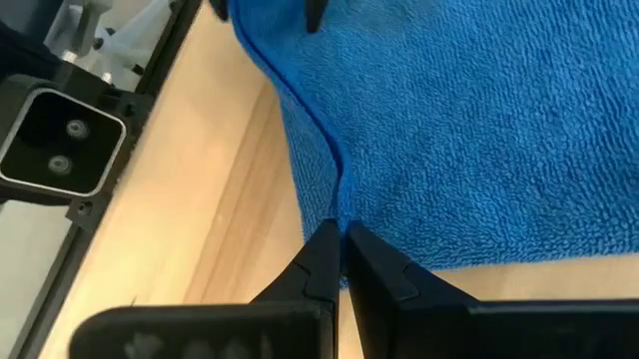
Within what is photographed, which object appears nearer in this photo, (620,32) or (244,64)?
(620,32)

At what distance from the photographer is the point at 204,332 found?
34 millimetres

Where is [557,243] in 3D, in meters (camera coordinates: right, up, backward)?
(0.077, -0.021, -0.104)

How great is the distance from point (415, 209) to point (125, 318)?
0.334 feet

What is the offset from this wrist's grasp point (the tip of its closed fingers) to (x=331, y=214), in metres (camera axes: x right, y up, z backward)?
(-0.005, 0.005, -0.017)

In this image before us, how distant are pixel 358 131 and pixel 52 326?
18.3 cm

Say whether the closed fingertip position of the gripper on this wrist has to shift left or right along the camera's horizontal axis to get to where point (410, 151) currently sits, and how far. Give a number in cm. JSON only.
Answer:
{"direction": "right", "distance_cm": 2.5}

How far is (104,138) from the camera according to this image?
161mm

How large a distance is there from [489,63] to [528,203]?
56 mm

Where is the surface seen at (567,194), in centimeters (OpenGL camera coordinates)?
(8.2, -0.5, -10.6)

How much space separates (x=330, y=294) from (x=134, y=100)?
6.79 inches

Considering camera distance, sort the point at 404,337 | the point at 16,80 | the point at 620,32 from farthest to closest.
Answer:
the point at 16,80 > the point at 620,32 > the point at 404,337

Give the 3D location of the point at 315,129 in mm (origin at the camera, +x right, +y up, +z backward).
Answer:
(-2, 22, -138)

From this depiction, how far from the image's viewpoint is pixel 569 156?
10.9cm

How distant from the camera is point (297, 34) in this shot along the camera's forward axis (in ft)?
0.510

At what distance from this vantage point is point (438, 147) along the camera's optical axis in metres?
0.123

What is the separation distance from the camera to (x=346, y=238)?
92 millimetres

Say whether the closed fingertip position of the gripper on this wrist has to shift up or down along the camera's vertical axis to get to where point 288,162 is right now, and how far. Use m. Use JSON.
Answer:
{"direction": "up", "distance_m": 0.027}

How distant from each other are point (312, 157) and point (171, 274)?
0.284 feet

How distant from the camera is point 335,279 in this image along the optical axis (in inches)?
2.62

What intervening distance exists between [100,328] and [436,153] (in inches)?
4.50

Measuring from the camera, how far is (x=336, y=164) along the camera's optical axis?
131 mm

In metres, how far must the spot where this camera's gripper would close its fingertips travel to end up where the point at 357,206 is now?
0.019

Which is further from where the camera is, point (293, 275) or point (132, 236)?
point (132, 236)

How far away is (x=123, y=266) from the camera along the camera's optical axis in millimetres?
161

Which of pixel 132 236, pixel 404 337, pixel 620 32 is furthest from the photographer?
pixel 132 236

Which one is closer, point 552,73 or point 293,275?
point 293,275
